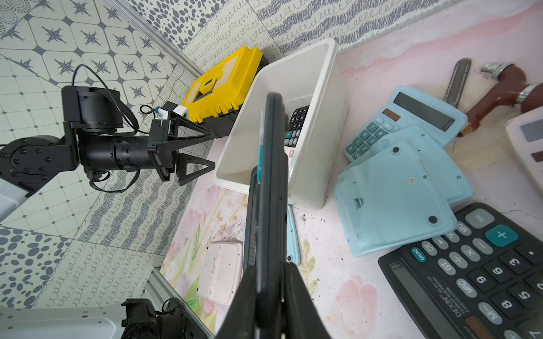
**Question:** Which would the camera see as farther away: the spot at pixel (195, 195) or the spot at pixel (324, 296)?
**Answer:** spot at pixel (195, 195)

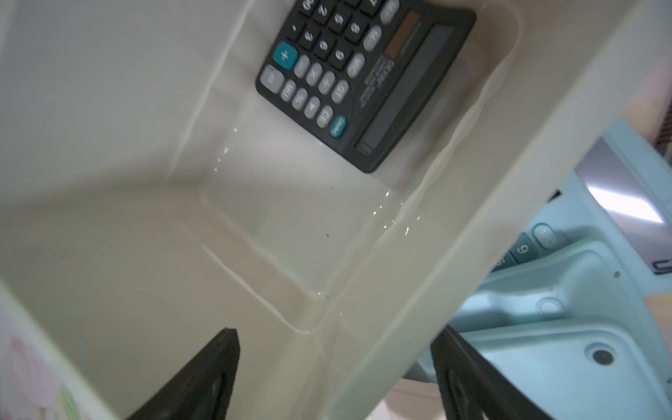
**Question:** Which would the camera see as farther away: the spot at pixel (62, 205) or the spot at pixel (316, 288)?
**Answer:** spot at pixel (316, 288)

